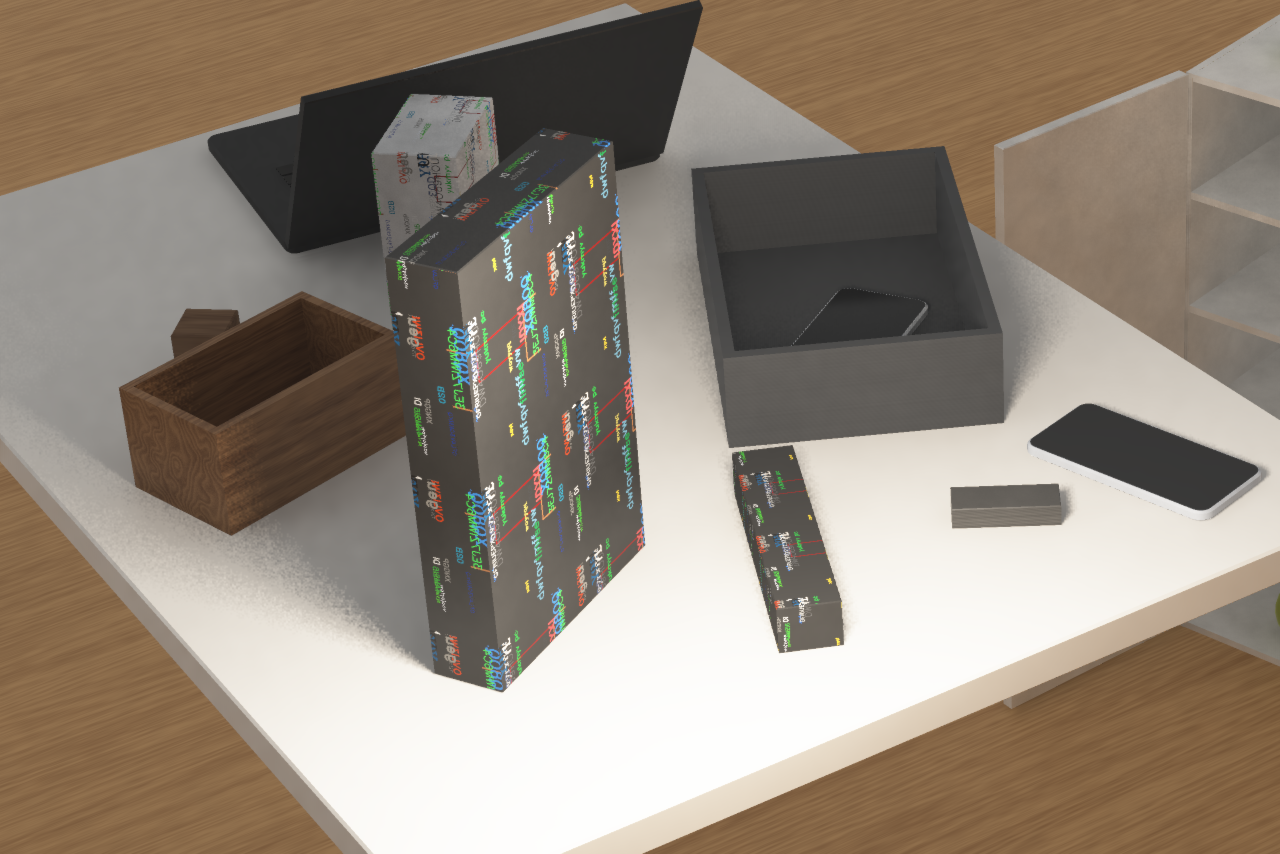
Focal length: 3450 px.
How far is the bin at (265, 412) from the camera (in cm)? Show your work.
Real size ≈ 13.7 cm
Edge pixels: (223, 332), (307, 491)
Size in the image = √((307 − 223)² + (491 − 332)²) = 180 px
Depth = focal length × real size / size in the image = 3450 × 13.7 / 180 = 262.6 cm
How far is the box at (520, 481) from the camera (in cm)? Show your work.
Real size ≈ 33.0 cm
Edge pixels: (496, 166), (535, 658)
Size in the image = √((535 − 496)² + (658 − 166)²) = 494 px
Depth = focal length × real size / size in the image = 3450 × 33.0 / 494 = 230.5 cm
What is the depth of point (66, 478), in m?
2.52
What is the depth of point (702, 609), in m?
2.32
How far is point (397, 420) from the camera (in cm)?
252.4
